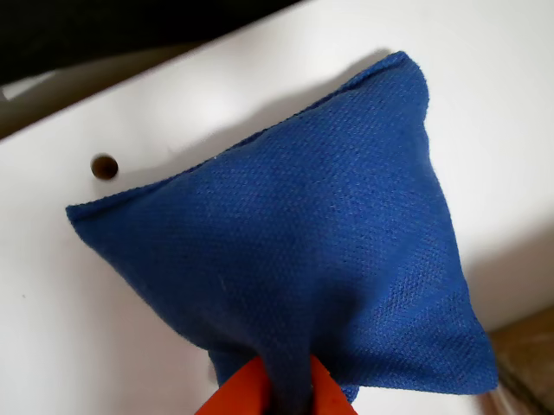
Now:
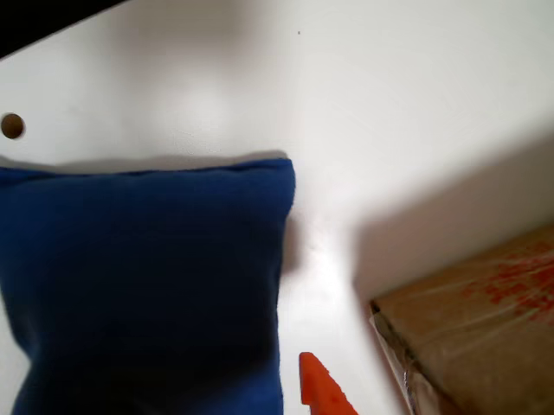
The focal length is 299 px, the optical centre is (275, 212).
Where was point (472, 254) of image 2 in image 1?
out of view
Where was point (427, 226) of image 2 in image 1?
[535, 261]
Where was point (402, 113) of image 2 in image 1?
[518, 140]
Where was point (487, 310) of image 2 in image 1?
out of view
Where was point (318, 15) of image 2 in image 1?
[429, 33]
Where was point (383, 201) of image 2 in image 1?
[491, 235]
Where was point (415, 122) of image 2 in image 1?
[531, 149]
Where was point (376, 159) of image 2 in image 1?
[486, 191]
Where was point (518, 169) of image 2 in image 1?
out of view
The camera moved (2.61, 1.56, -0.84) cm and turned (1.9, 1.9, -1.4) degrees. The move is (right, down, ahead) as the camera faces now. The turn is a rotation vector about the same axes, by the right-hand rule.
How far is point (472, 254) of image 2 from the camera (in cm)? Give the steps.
In image 1: out of view, so can't triangulate
Depth by eye ≈ 10.8 cm
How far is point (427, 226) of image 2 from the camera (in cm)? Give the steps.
In image 1: (535, 261)
Lens distortion: small
With the camera's turn undone = (535, 261) rotated by (-1.9, -1.9, 1.4) degrees = (518, 276)
Shift in x = 518 - 427 = 91 px
Pixels from centre = 518 - 275 = 243 px
Depth = (focal length × move right - pixels from centre × move ahead) / shift = (299 × 2.61 - 243 × (-0.84)) / 91 = (780.39 - (-204.12)) / 91 = 984.51 / 91 = 10.8 cm
